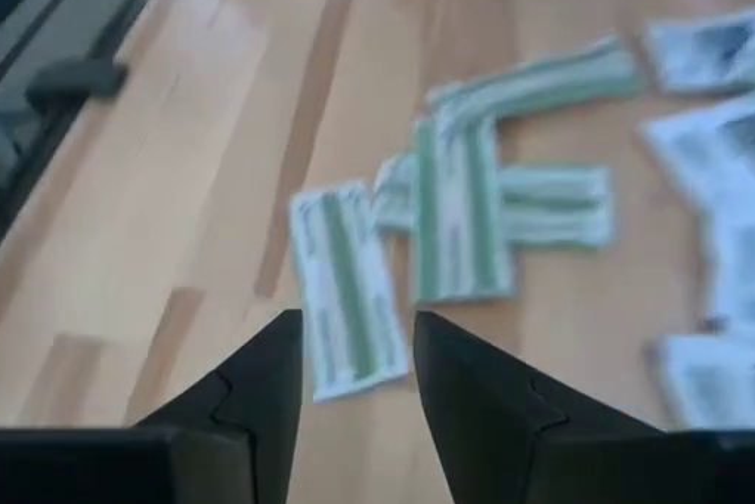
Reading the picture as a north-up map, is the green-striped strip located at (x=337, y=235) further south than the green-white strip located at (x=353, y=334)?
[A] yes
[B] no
[B] no

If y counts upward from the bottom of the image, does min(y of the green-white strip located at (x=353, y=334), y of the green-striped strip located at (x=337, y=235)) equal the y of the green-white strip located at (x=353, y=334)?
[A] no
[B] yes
[B] yes

